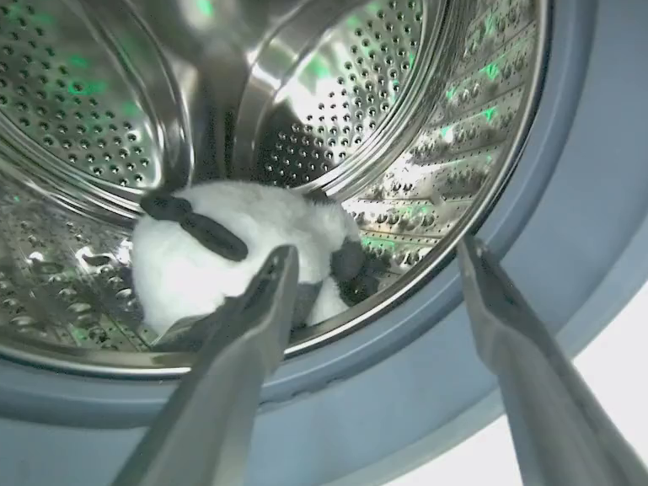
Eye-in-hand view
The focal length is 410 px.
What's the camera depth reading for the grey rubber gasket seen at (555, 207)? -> 188 mm
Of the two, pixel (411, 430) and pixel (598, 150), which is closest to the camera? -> pixel (598, 150)
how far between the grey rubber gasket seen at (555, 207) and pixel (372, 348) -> 134 mm
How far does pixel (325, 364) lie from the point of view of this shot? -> 259 mm
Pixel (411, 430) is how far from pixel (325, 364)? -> 70 mm
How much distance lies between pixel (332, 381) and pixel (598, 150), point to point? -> 187 mm
